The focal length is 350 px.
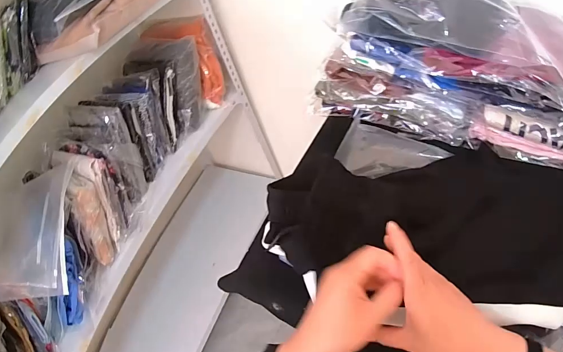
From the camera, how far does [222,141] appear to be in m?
1.385

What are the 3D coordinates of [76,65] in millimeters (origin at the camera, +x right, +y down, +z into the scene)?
(-393, -211, 552)

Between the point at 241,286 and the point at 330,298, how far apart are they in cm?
23.9

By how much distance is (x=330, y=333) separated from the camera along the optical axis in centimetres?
29.1

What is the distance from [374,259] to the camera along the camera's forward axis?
1.023ft

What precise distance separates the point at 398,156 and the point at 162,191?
592 millimetres

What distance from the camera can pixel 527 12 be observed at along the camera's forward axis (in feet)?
1.392

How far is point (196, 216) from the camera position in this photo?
138.1cm

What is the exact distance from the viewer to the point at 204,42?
3.047 feet

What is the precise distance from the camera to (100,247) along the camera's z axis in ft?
2.334

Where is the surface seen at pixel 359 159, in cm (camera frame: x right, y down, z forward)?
(12.5, -2.7, 54.9)

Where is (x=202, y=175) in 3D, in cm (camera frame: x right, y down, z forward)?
(-35.6, -0.7, 153.8)

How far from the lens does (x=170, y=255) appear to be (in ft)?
4.237

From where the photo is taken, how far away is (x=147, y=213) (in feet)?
2.628
